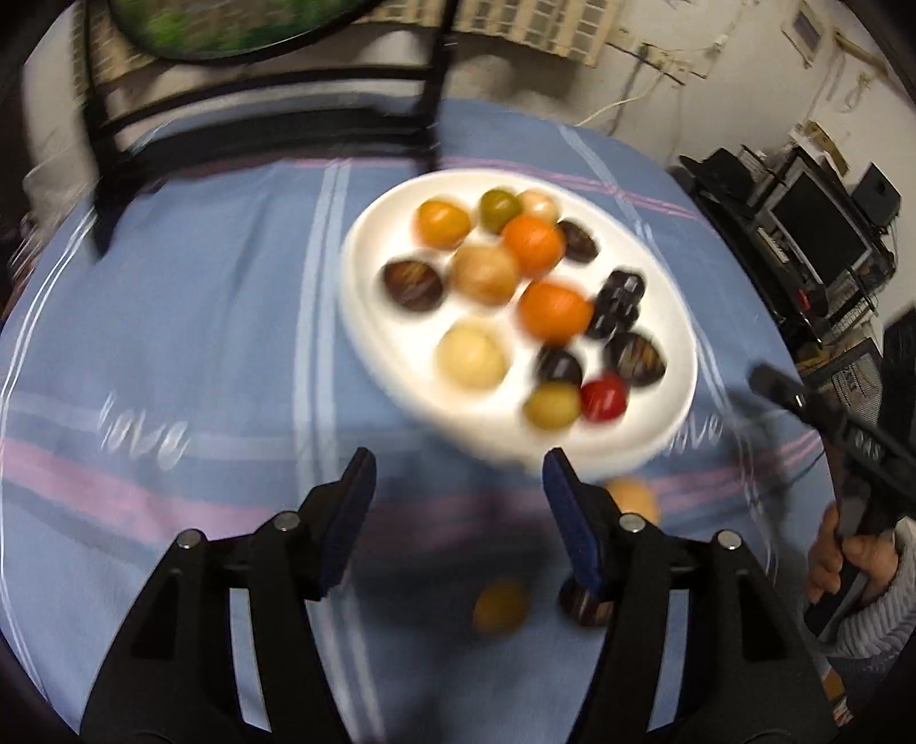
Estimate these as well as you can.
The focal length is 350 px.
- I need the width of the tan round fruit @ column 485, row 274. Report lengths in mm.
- about 44mm
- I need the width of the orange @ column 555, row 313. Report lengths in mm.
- about 45mm
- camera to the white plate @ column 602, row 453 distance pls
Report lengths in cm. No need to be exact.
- about 17cm
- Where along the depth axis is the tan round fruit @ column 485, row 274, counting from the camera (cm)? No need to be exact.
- about 21cm
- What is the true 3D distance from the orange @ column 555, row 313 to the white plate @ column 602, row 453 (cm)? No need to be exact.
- about 8cm
